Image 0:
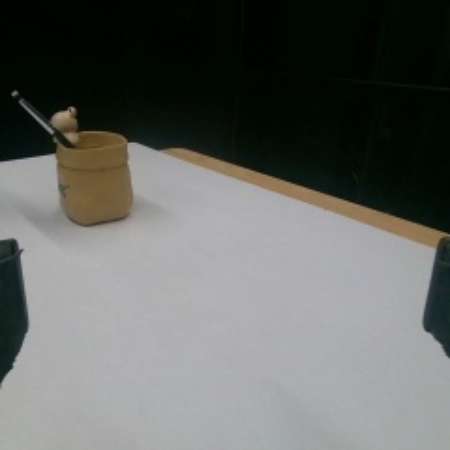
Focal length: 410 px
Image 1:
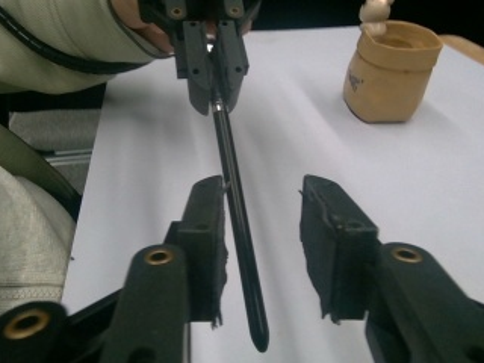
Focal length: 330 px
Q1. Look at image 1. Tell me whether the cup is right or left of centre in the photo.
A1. right

